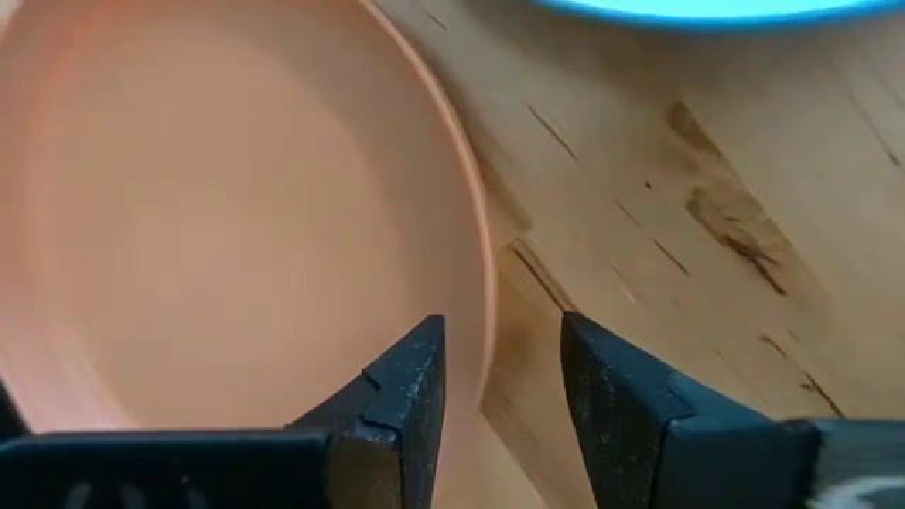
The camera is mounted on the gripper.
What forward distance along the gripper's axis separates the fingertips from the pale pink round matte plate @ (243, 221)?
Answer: About 1.8 in.
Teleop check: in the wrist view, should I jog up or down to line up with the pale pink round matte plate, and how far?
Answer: 0.6 in up.
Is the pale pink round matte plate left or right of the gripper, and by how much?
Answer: 3.2 in to the left.
